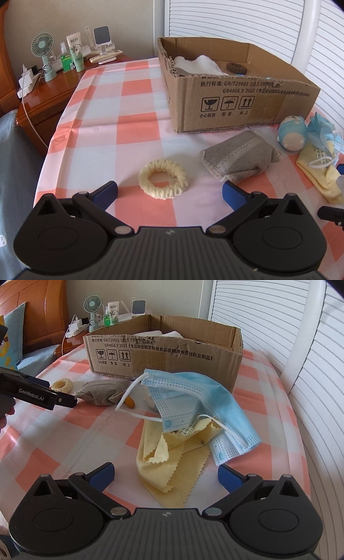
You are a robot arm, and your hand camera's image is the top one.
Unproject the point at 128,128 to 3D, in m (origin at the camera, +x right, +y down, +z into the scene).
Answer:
(-0.055, -0.021, 0.206)

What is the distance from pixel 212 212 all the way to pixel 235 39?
63.2 centimetres

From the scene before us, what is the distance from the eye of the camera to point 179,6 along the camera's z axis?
612 mm

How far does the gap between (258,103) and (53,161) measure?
0.272m

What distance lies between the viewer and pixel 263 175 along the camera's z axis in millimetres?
159

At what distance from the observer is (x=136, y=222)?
0.424ft

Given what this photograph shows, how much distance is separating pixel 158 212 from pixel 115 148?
92mm

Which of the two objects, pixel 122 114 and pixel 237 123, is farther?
pixel 122 114

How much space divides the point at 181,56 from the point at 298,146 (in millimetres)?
292

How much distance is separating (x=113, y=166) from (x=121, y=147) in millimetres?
28

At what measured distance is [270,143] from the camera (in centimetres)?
19.0

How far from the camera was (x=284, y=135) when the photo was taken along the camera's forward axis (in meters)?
0.171

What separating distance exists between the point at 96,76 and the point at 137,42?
0.656m

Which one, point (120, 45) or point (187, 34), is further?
point (120, 45)

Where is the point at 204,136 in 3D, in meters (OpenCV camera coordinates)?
(0.043, -0.009, 0.198)

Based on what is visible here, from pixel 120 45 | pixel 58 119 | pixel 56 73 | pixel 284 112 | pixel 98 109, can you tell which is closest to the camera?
pixel 284 112

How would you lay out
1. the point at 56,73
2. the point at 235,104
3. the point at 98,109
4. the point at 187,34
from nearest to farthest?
the point at 235,104 < the point at 98,109 < the point at 56,73 < the point at 187,34

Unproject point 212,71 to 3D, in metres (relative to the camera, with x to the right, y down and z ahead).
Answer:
(0.080, -0.135, 0.270)

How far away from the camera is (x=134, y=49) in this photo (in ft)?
2.712

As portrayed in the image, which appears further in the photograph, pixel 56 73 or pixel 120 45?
pixel 120 45

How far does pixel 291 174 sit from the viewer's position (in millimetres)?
157

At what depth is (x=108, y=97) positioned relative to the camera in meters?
0.258

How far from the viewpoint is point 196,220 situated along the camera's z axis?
13.1 centimetres
